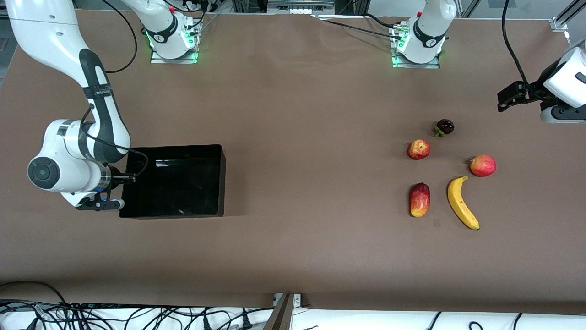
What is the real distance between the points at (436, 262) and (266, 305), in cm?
58.4
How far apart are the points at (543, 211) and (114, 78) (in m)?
1.714
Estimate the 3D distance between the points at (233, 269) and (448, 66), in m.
1.168
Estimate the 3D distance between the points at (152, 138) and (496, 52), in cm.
146.8
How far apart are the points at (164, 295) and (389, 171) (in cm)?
88.1
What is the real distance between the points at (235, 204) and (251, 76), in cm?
53.6
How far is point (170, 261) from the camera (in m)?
1.002
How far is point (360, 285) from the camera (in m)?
0.979
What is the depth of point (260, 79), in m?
1.232
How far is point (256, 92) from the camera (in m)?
1.213
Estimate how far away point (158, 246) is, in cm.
101.7
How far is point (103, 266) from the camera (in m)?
0.997
